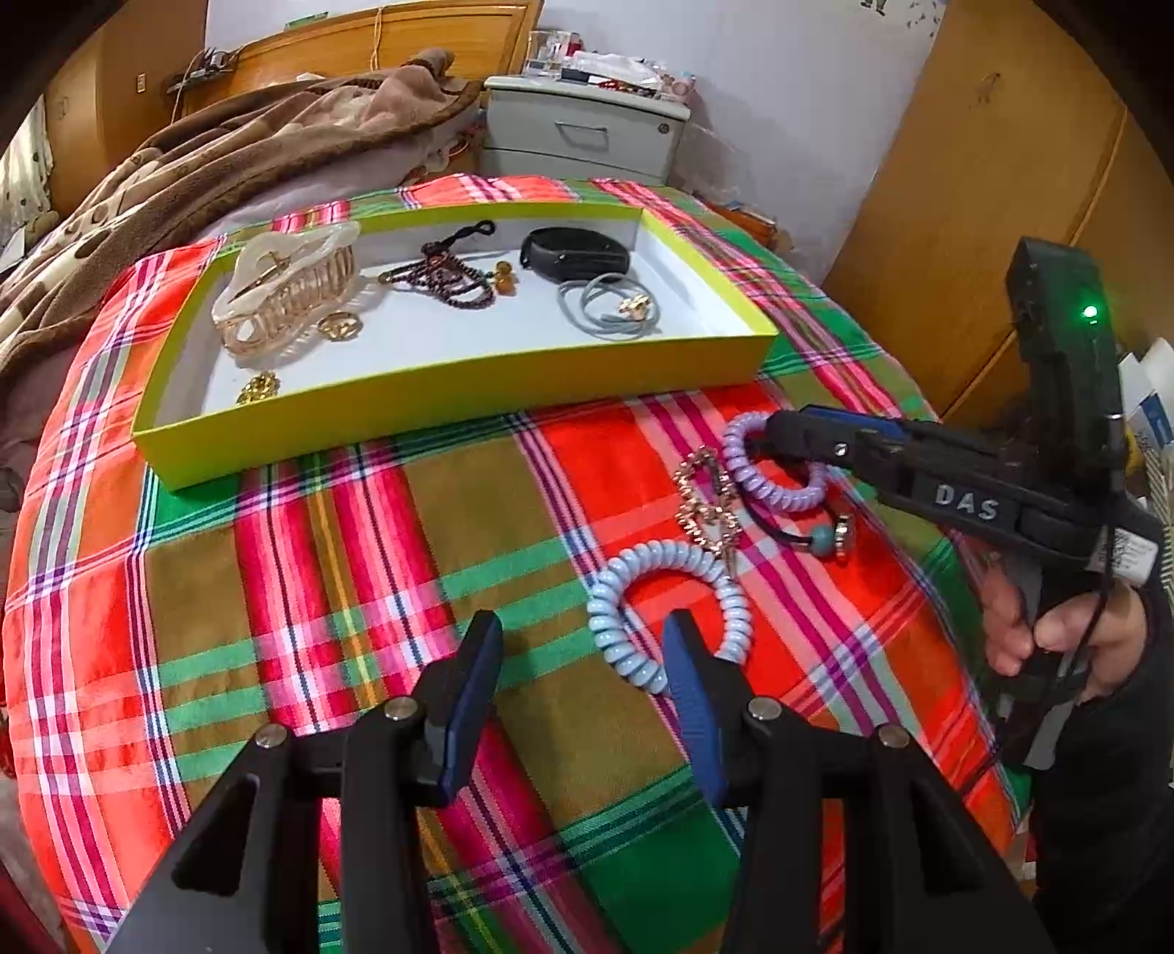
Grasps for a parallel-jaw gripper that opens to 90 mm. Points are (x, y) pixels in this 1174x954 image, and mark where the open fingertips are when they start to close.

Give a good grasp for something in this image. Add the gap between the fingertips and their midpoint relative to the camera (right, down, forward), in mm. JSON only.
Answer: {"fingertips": [[601, 296], [659, 342]], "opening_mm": 44, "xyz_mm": [25, -96, 217]}

